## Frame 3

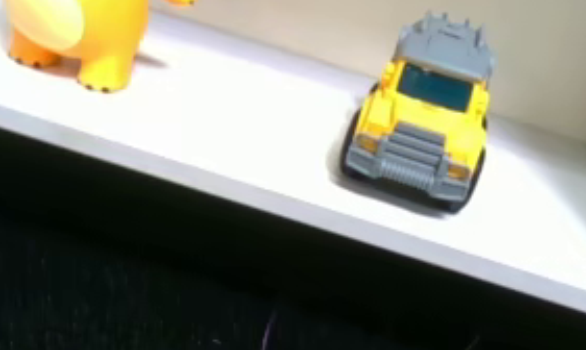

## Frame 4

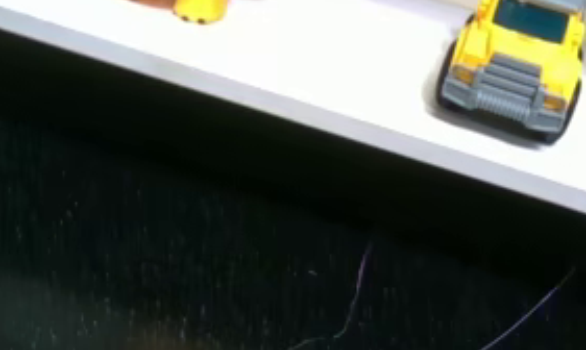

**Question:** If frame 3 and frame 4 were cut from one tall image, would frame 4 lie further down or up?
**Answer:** down

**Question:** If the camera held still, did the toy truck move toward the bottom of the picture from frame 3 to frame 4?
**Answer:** no

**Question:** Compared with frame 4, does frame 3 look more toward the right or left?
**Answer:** right

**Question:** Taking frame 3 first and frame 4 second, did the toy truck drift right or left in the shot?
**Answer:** right

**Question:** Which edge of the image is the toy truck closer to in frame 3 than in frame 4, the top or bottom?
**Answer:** bottom

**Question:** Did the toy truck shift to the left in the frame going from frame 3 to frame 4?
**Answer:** no

